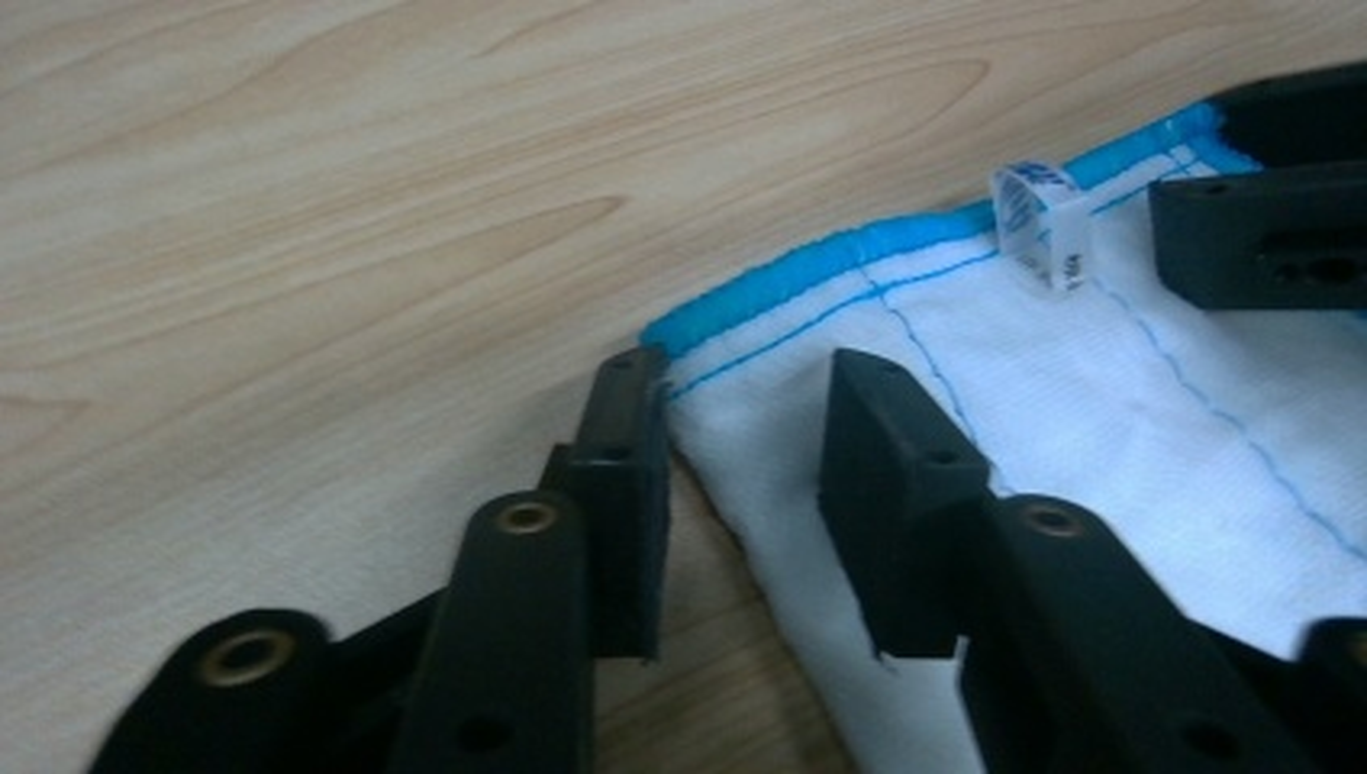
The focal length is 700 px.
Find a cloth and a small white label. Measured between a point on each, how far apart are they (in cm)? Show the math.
Cloth: at (1155, 411), depth ~ 10.4 cm
Small white label: at (1042, 208), depth ~ 10.4 cm
Offset across the image ~ 3.5 cm
Depth offset = 10.4 - 10.4 = 0.0 cm
Straight-line distance = sqrt(offset across the image**2 + depth offset**2) = sqrt(3.5**2 + 0.0**2) = 3.5 cm
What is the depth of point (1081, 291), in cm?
11.5
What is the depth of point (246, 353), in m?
0.111
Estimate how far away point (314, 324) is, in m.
0.115
